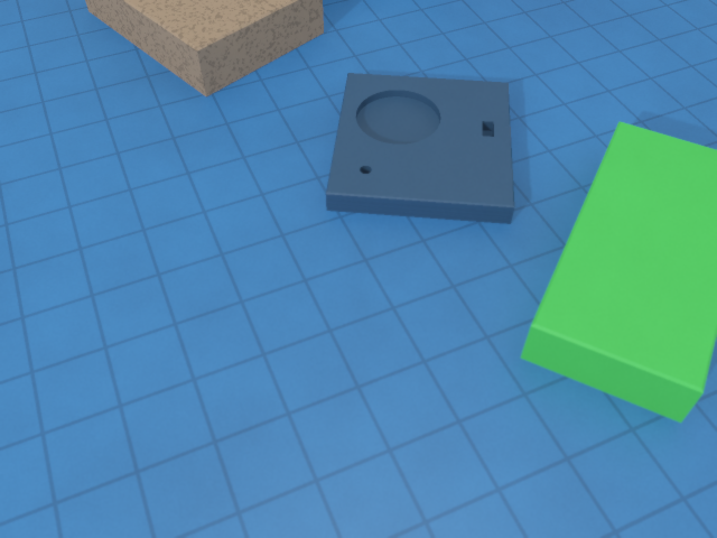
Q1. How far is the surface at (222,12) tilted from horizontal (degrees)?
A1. around 0 deg

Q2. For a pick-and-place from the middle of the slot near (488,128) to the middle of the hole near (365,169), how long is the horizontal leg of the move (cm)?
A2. around 5.4 cm

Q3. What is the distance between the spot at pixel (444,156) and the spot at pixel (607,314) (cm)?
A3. around 9.2 cm

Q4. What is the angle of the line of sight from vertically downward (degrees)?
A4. around 39 deg

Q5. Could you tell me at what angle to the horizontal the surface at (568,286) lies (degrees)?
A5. around 0 deg

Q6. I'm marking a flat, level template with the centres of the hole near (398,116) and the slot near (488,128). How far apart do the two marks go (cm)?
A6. around 3.6 cm

